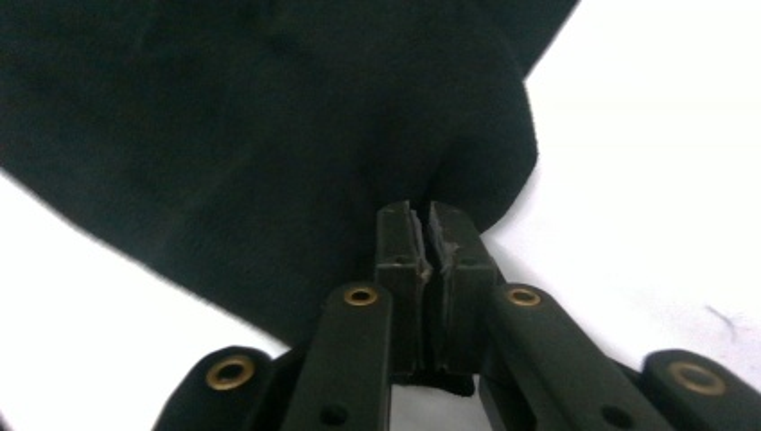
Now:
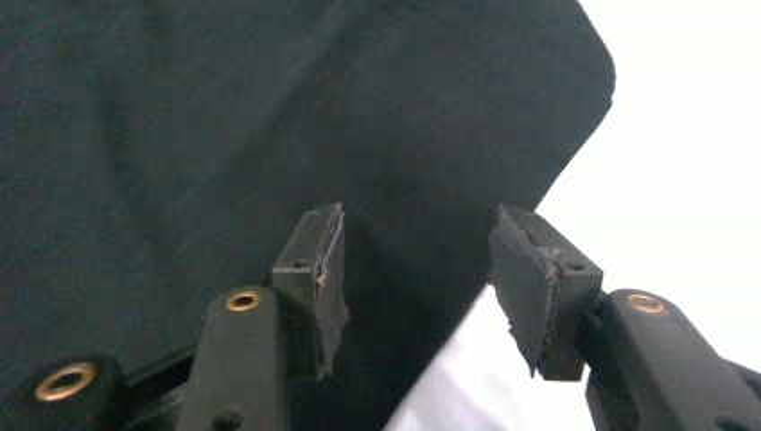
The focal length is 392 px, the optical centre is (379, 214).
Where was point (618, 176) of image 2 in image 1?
[564, 108]
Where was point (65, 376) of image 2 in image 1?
on the gripper
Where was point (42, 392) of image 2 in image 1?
on the gripper
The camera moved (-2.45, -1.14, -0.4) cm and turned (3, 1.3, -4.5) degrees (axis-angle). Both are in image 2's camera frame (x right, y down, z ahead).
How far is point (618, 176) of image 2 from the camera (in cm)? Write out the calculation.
Match in image 1: (564, 108)
Lens distortion: small
Without the rotation = (564, 108) rotated by (-3, -1.3, 4.5) degrees = (558, 145)
Shift in x = 558 − 618 = -60 px
Pixels from centre = 558 − 379 = 179 px
Depth = (focal length × move right − pixels from centre × move ahead) / shift = (392 × (-2.45) − 179 × (-0.4)) / (-60) = (-960.4 − (-71.6)) / (-60) = -888.8 / (-60) = 14.8 cm
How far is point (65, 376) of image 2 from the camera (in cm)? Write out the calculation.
Match in image 1: it moves with the camera, so can't triangulate
Estimated depth ≈ 5.6 cm
